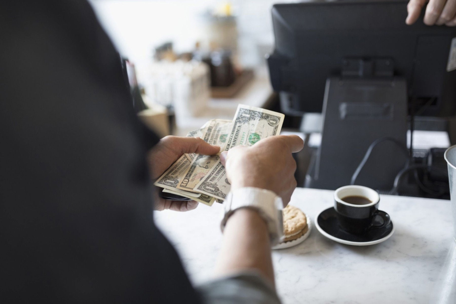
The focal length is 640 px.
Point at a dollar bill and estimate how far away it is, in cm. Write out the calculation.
Location: (240, 135)
Edges: (204, 192), (266, 110)
Apparent size = sqrt((266 - 204)^2 + (192 - 110)^2) = 103 px
Real size: about 15.3 cm
Distance from the camera = focal length * real size / apparent size = 640 * 15.3 / 103 = 95.1 cm
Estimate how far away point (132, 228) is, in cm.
61.7
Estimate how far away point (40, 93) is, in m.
0.584
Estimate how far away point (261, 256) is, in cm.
68.8
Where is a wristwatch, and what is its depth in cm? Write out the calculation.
Location: (259, 205)
Edges: (228, 193), (282, 221)
Apparent size = sqrt((282 - 228)^2 + (221 - 193)^2) = 61 px
Real size: about 7.0 cm
Distance from the camera = focal length * real size / apparent size = 640 * 7.0 / 61 = 73.4 cm
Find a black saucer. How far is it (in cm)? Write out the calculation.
Location: (346, 237)
Edges: (315, 222), (387, 239)
Apparent size = sqrt((387 - 315)^2 + (239 - 222)^2) = 74 px
Real size: about 10.8 cm
Distance from the camera = focal length * real size / apparent size = 640 * 10.8 / 74 = 93.4 cm
